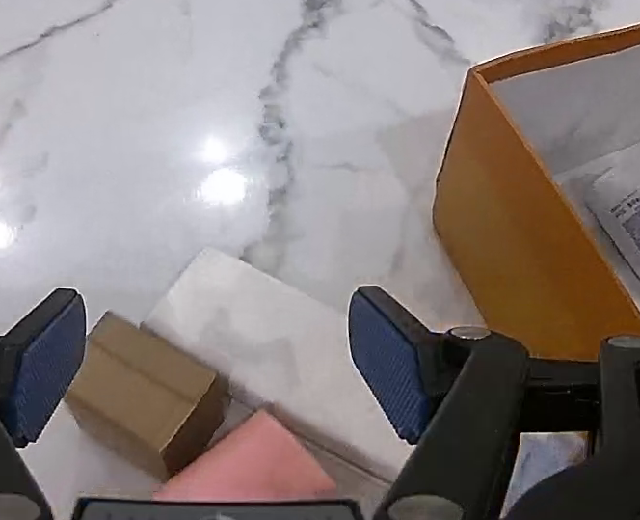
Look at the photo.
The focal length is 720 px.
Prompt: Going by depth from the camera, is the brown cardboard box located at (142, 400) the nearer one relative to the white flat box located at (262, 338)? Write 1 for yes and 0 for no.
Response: 1

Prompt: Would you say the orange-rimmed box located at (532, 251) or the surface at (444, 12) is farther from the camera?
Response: It would be the surface at (444, 12).

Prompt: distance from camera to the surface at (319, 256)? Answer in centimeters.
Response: I'd estimate 39.6 cm.

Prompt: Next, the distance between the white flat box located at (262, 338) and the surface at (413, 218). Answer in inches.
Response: It comes to 5.0 in.

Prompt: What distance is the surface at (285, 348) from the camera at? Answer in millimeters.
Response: Somewhere near 333 mm.

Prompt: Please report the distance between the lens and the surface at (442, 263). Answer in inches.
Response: 15.7 in, roughly.

